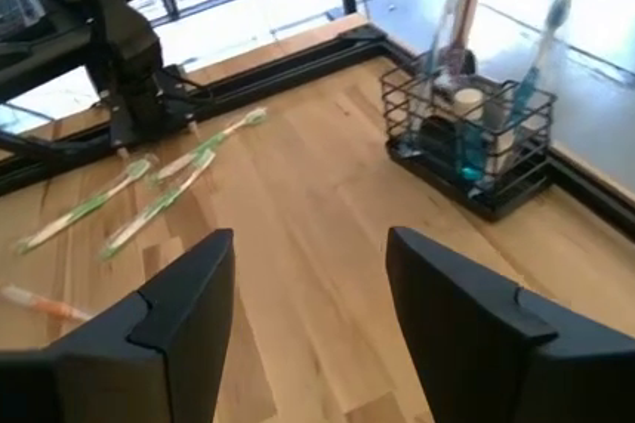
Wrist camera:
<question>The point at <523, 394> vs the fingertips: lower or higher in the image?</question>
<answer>In the image, the point at <523, 394> appears lower than the fingertips.</answer>
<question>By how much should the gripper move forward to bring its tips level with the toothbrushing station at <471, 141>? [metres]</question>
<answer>0.32 metres from the fingertips.</answer>
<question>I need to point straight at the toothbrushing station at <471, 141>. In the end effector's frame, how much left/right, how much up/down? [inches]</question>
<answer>The gripper should go 7 inches right and 3 inches down.</answer>
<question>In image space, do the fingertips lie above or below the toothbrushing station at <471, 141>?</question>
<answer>In the 2D image, the fingertips are below the toothbrushing station at <471, 141>.</answer>
